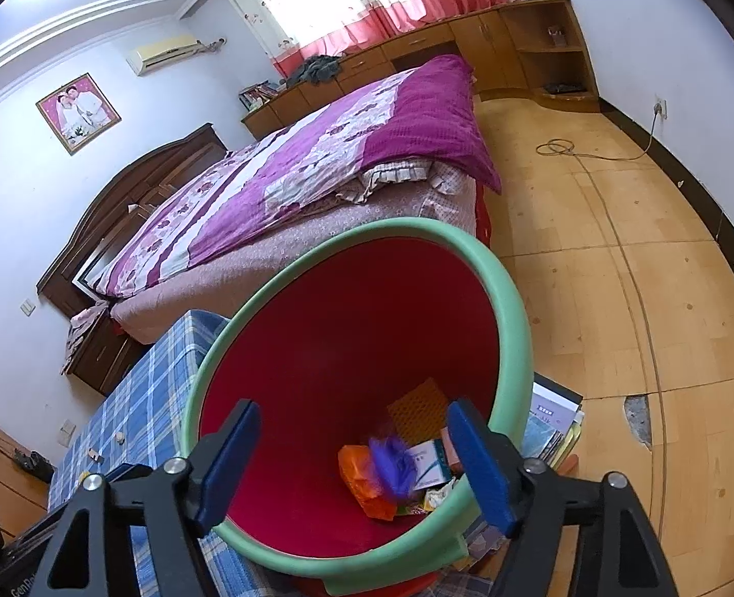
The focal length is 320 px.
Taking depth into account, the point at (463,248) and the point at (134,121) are 295cm apart.
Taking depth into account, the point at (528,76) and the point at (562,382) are 224cm apart.
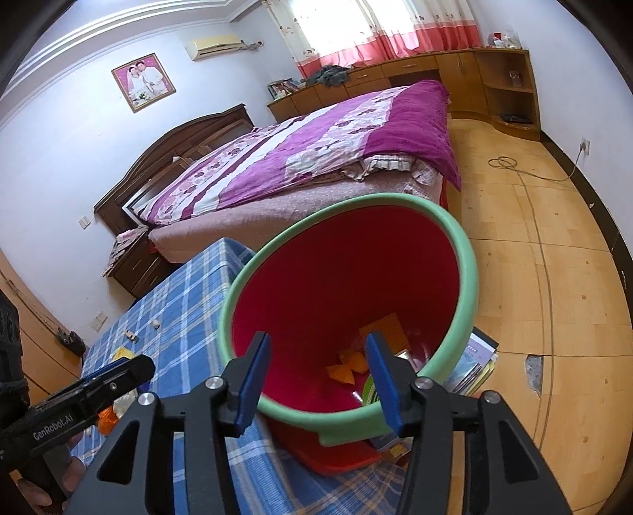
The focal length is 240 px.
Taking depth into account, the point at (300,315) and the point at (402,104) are 96cm apart.
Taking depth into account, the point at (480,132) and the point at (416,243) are 221cm apart.
